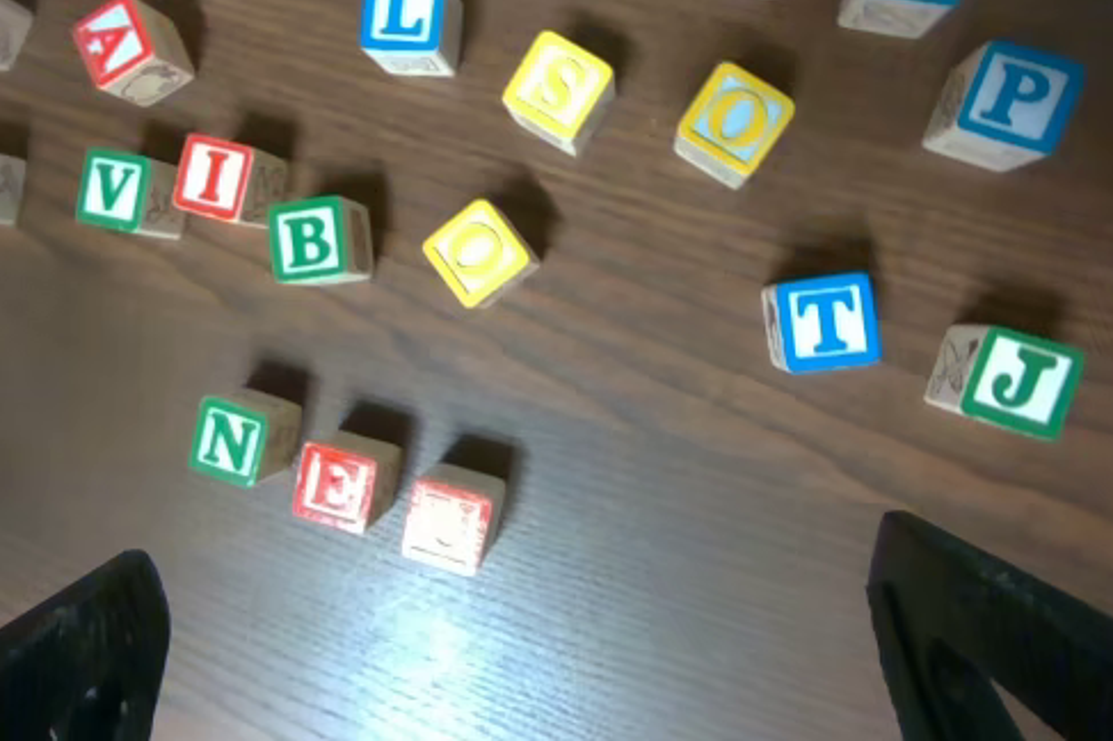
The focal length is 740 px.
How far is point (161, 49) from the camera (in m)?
0.301
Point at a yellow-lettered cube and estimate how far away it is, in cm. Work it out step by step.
Position in the image: (481, 257)
Opposite edges: (453, 219), (505, 289)
Size in pixels = √((505 - 453)² + (289 - 219)²) = 87 px
Actual size ≈ 3.2 cm
Depth = focal length × actual size / size in pixels = 740 × 3.2 / 87 = 27.2 cm
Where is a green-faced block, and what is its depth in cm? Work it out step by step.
Position in the image: (1029, 367)
Opposite edges: (975, 367), (1070, 399)
Size in pixels = √((1070 - 975)² + (399 - 367)²) = 100 px
Actual size ≈ 3.0 cm
Depth = focal length × actual size / size in pixels = 740 × 3.0 / 100 = 22.2 cm
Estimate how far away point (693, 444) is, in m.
0.284
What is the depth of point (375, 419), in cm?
30.9
